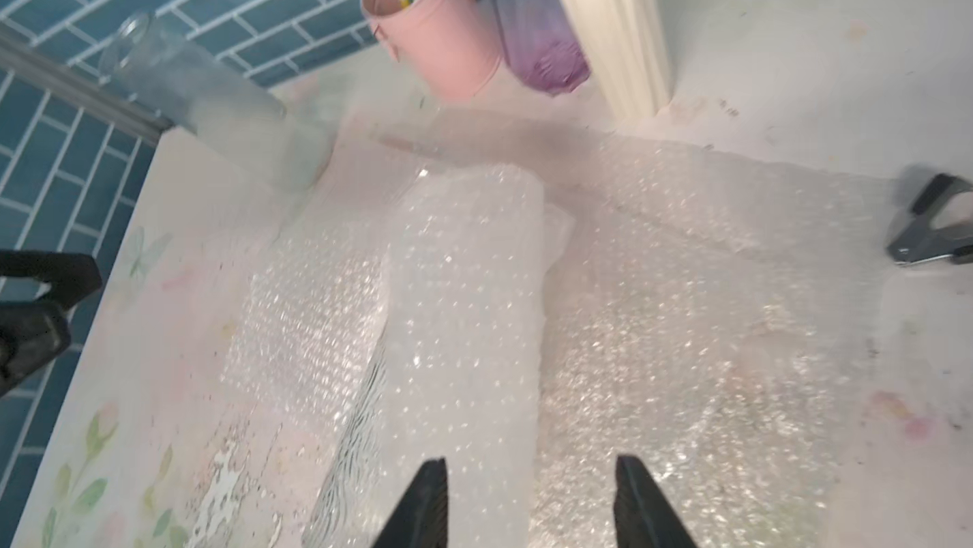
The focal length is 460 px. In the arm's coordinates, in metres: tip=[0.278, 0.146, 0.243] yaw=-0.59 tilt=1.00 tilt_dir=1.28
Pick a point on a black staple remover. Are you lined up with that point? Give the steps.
Black staple remover: at (950, 238)
Going straight down, the gripper lands at: (675, 470)
Gap right in the image ≈ 0.175 m
Gap up in the image ≈ 0.116 m
Image right, in the arm's axes = (cos(yaw), sin(yaw)) = (cos(-0.59), sin(-0.59)) = (0.831, -0.556)
Image up, in the arm's axes = (-sin(yaw), cos(yaw)) = (0.556, 0.831)
Move = gap right · image right + gap up · image up = 0.175 · (0.831, -0.556) + 0.116 · (0.556, 0.831) = (0.210, -0.001) m
New position = tip + move = (0.278, 0.146) + (0.210, -0.001) = (0.488, 0.145) m
Distance to move = √(0.210² + (-0.001)²) = 0.210 m
Lined up (within 0.02 m)? 0.210 ≥ 0.02, so no
